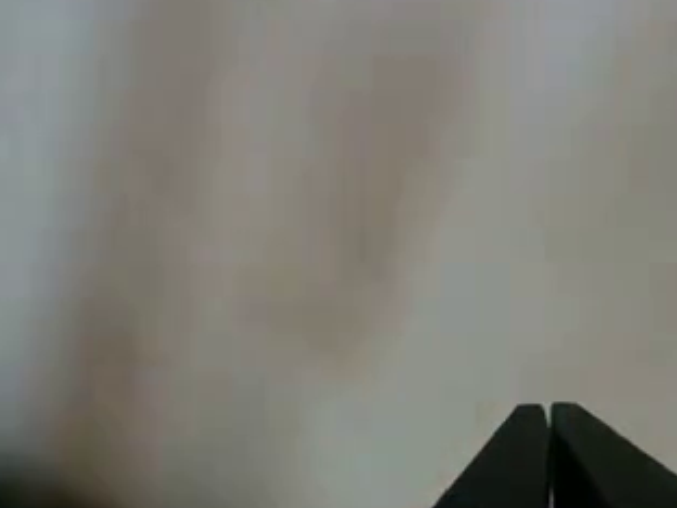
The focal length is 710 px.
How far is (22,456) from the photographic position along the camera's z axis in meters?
0.215

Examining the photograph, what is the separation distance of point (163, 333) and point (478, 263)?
81 mm

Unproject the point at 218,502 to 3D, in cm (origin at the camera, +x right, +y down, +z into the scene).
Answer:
(-3.3, 6.9, 20.0)

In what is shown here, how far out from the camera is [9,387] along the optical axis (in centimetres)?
20.5

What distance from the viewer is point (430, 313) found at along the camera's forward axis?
0.160 m

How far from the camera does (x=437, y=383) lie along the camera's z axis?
0.166 metres

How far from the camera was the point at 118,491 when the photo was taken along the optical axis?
0.685ft

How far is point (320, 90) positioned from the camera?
0.495 feet

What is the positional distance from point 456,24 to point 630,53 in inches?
1.33

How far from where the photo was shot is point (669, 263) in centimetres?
13.9

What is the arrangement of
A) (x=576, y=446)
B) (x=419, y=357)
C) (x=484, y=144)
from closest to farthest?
(x=576, y=446) → (x=484, y=144) → (x=419, y=357)

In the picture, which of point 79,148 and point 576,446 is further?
point 79,148

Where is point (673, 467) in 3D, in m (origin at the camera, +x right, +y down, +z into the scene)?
(0.080, 0.051, 0.154)

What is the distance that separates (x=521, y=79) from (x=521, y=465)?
0.085 metres

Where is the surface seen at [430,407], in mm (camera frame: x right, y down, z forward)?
(22, 37, 168)

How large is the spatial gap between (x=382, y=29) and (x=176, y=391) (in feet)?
0.345

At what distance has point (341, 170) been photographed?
0.155 m

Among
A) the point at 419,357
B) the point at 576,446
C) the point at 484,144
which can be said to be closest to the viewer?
the point at 576,446

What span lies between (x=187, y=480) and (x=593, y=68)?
0.149m

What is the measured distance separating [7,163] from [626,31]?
140mm

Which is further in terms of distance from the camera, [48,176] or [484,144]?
[48,176]

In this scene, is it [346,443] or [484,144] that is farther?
[346,443]

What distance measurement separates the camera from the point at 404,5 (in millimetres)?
140
